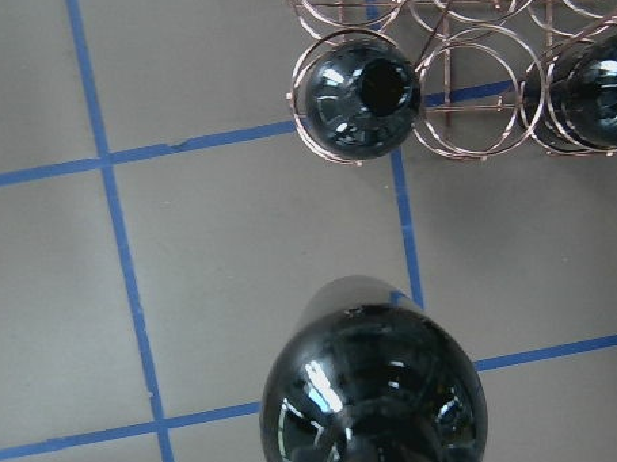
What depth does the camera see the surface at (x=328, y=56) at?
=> 37.9 centimeters.
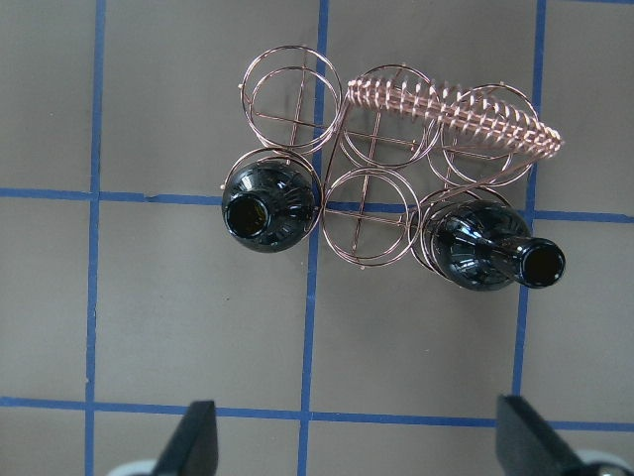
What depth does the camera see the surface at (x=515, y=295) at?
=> 51.2 centimeters.
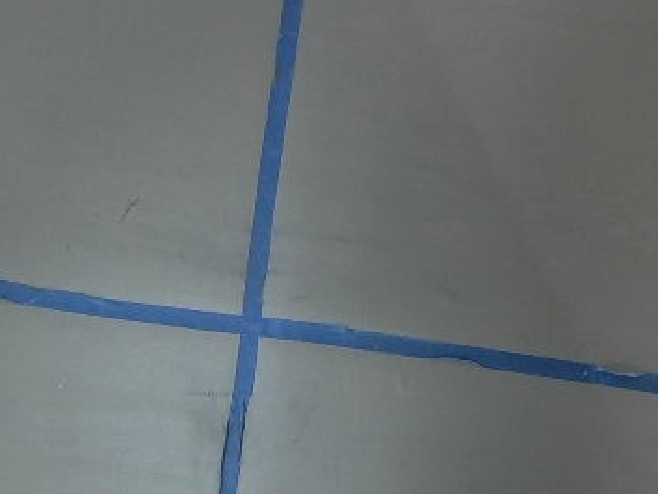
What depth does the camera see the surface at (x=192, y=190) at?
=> 43.7 centimeters.
